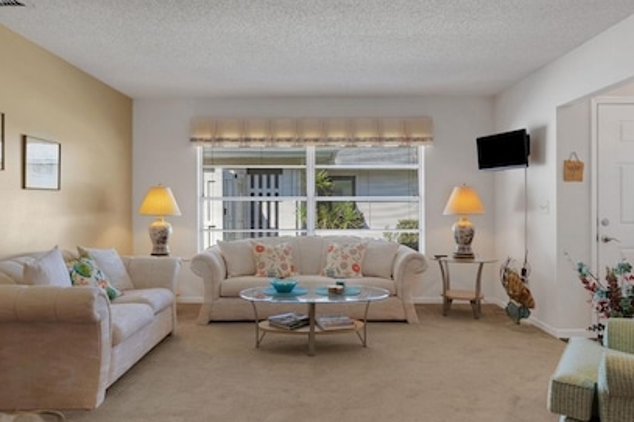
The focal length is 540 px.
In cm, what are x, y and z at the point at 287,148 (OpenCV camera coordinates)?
(-37, -77, 664)

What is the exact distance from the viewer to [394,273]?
553 centimetres

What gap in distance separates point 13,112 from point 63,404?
2204 mm

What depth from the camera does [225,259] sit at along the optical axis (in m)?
5.78

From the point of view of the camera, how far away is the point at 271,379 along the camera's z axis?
3.71 m

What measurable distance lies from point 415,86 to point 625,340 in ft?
12.6

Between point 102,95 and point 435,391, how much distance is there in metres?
4.40

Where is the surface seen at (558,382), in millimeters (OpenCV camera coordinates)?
(974, 690, 2208)

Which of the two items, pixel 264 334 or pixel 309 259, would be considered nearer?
pixel 264 334

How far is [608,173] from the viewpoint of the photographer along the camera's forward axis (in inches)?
190

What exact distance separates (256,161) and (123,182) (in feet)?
5.22

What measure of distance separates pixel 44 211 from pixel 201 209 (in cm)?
235

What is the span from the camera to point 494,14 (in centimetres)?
372

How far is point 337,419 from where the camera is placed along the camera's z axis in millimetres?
3021

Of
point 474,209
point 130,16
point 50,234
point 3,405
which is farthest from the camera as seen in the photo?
point 474,209

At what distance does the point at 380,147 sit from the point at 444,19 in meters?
2.89

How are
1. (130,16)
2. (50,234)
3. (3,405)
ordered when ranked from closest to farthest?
1. (3,405)
2. (130,16)
3. (50,234)

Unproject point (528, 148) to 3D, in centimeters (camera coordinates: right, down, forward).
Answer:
(209, -62, 537)

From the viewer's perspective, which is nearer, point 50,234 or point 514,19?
point 514,19

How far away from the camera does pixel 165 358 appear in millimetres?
4172

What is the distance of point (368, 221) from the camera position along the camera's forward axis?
266 inches

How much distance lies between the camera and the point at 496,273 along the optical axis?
649cm

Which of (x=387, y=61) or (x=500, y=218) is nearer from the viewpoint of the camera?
(x=387, y=61)
